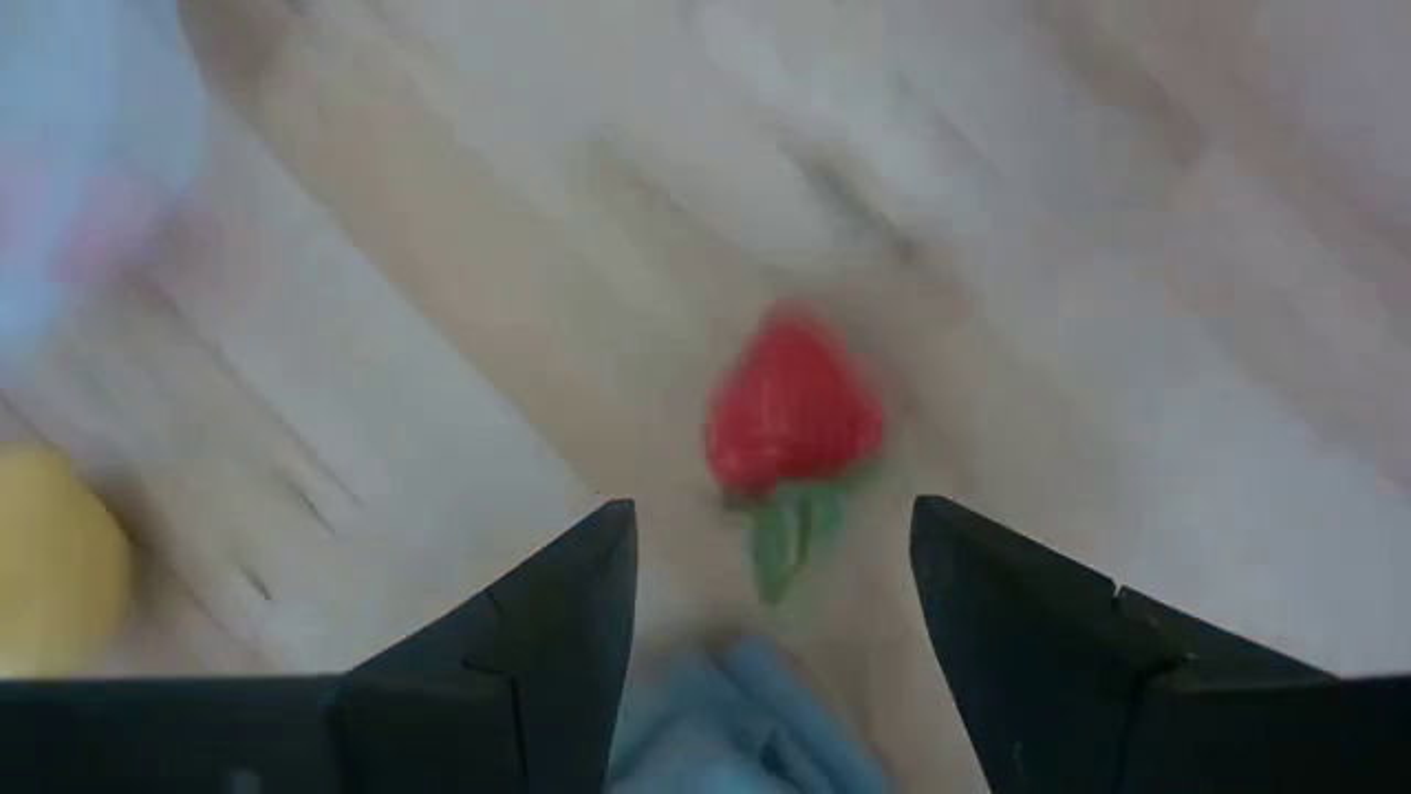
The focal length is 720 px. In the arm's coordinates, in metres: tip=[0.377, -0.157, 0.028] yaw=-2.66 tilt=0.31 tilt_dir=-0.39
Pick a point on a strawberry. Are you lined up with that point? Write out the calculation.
Strawberry: at (792, 409)
Spot straight below the gripper: (789, 494)
Offset right in the image ≈ 0.000 m
Offset up in the image ≈ 0.015 m
Image right, in the arm's axes = (cos(yaw), sin(yaw)) = (cos(-2.66), sin(-2.66)) = (-0.886, -0.463)
Image up, in the arm's axes = (-sin(yaw), cos(yaw)) = (0.463, -0.886)
Move = offset right · image right + offset up · image up = 0.000 · (-0.886, -0.463) + 0.015 · (0.463, -0.886) = (0.007, -0.013) m
Goal = tip + move = (0.377, -0.157) + (0.007, -0.013) = (0.384, -0.170) m
Length of the move = √(0.007² + (-0.013)²) = 0.015 m
Lined up (within 0.02 m)? 0.015 < 0.02, so yes
